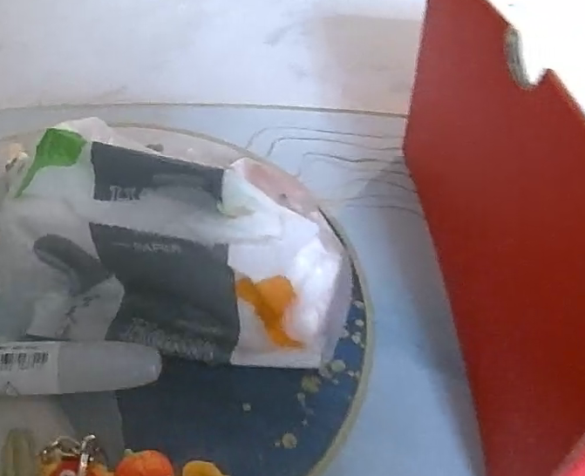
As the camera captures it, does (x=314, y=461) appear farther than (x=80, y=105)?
No

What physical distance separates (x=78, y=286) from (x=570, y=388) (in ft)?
0.487

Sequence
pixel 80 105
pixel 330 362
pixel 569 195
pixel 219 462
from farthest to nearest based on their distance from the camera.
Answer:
1. pixel 80 105
2. pixel 330 362
3. pixel 219 462
4. pixel 569 195

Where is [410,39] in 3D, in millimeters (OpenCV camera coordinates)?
(82, -134, 416)

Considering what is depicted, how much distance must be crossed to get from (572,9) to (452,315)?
0.495 ft

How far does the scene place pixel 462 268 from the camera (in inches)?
8.91

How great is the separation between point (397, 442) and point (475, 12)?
5.74 inches

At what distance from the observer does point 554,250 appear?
0.515ft

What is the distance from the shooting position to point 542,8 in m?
0.258

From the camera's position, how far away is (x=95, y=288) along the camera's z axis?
0.197m

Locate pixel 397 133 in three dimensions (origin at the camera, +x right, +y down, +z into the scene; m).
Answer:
(0.054, -0.054, 0.326)

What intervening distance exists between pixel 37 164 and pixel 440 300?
0.497 ft

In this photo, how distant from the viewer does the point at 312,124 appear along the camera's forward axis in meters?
0.325

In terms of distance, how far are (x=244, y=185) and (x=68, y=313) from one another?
7.4 cm

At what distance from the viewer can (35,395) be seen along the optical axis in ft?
0.599

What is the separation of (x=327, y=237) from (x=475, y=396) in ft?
0.237

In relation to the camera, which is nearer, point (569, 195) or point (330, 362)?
point (569, 195)

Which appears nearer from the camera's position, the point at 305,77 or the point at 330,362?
the point at 330,362

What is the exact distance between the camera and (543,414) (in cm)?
15.5

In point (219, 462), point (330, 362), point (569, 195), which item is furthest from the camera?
point (330, 362)

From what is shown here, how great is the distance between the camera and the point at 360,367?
21.2cm

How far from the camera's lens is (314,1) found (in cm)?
44.9

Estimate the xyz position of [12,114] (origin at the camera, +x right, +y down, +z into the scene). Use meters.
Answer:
(-0.144, -0.070, 0.316)
